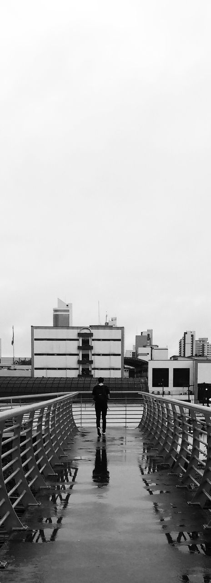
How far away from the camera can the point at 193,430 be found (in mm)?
7742

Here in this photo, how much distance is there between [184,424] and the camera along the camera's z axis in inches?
364

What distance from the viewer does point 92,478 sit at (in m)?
9.18

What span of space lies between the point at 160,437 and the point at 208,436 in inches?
262

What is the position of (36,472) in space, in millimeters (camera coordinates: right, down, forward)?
(-987, 2566, 8047)

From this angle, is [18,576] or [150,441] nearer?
[18,576]

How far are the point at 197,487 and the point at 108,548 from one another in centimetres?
341

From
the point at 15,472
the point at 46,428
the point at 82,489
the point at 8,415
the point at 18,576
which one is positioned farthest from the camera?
the point at 46,428

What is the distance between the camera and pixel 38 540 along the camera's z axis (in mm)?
5477

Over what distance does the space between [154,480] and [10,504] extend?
12.8 ft

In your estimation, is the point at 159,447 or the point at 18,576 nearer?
the point at 18,576

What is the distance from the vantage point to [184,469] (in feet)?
29.5

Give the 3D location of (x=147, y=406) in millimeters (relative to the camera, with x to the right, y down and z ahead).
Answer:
(1255, 3413, 16875)

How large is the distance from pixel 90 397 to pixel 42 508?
64933 millimetres

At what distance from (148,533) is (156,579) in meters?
1.32

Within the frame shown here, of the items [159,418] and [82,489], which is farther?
[159,418]

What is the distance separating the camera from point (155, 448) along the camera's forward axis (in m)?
13.0

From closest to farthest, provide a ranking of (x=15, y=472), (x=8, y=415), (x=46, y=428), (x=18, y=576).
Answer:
1. (x=18, y=576)
2. (x=8, y=415)
3. (x=15, y=472)
4. (x=46, y=428)

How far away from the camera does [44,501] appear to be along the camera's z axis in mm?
7312

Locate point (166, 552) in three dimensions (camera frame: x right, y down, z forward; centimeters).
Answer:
(56, 237, 515)

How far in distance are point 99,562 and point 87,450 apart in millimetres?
7865

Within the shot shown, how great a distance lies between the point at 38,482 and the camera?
26.9ft

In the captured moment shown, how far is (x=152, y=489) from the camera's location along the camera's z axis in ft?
27.0
